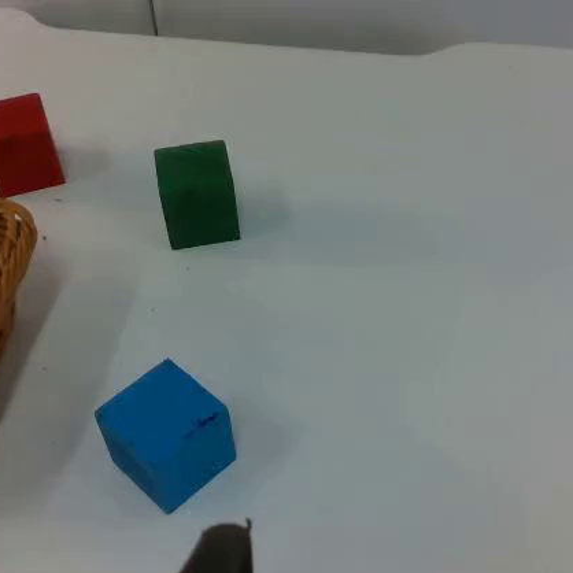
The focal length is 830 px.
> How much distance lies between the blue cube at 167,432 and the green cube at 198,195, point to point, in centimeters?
18.9 cm
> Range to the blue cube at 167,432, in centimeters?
41.4 cm
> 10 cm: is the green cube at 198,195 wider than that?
No
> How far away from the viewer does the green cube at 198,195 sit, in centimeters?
53.9 cm
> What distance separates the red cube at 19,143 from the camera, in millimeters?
585 mm
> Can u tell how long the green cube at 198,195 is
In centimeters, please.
6.7 cm
